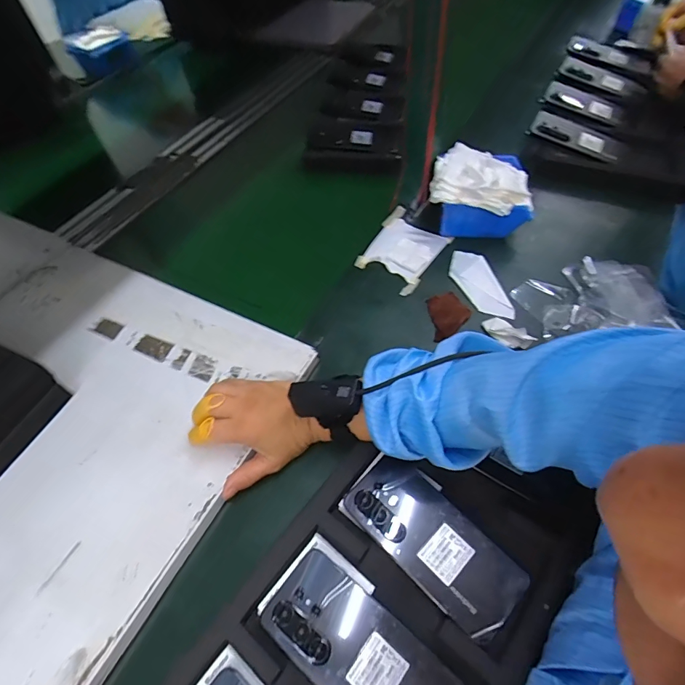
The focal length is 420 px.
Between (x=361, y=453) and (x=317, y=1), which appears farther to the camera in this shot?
(x=317, y=1)

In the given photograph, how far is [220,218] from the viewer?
1.400 meters

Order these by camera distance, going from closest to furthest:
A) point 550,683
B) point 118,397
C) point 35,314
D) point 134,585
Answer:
1. point 550,683
2. point 134,585
3. point 118,397
4. point 35,314

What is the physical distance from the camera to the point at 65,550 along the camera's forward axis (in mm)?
413

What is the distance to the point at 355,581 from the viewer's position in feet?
1.259

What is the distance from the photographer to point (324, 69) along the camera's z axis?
0.966 m

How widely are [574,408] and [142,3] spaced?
1451 mm

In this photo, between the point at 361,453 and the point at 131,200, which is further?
the point at 131,200

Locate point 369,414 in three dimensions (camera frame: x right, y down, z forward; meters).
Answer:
(0.025, 0.066, 0.390)

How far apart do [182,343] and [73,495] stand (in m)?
0.205

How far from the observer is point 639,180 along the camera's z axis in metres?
0.709

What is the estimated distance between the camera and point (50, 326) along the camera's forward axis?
0.583 m

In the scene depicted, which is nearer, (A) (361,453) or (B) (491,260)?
(A) (361,453)

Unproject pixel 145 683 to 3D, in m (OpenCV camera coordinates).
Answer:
(-0.162, 0.280, 0.348)

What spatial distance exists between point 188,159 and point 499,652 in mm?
902

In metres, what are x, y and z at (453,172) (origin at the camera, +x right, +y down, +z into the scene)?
(0.161, -0.247, 0.616)

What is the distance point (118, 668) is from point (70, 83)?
3.938ft

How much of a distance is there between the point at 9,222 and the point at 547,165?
928 millimetres

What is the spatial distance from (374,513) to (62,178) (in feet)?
4.611

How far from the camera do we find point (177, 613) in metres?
0.374

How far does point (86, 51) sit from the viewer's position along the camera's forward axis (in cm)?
106.3

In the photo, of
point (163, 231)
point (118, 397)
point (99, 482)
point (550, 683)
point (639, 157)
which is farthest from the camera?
point (163, 231)

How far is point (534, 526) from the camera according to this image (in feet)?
1.305
